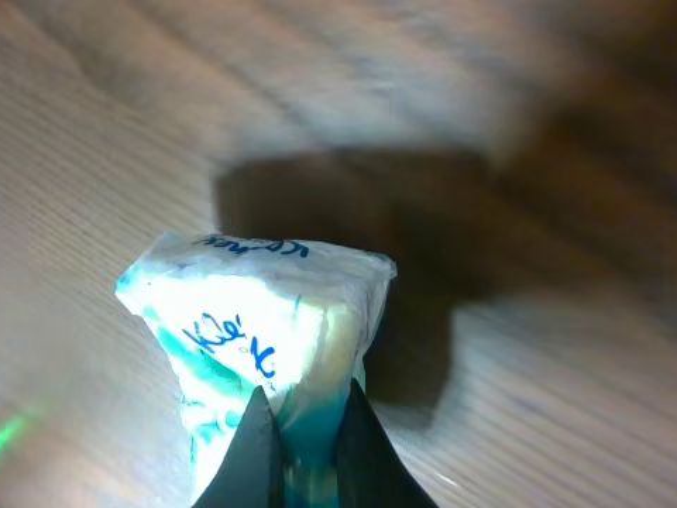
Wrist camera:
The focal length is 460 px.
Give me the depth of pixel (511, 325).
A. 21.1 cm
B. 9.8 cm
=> B
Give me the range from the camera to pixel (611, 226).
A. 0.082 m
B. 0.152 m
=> A
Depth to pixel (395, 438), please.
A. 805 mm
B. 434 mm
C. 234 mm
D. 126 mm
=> D
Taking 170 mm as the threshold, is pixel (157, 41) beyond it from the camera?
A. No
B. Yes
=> A
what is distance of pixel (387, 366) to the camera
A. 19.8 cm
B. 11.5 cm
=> B
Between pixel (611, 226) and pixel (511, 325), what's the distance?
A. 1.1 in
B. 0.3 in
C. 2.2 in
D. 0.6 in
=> A
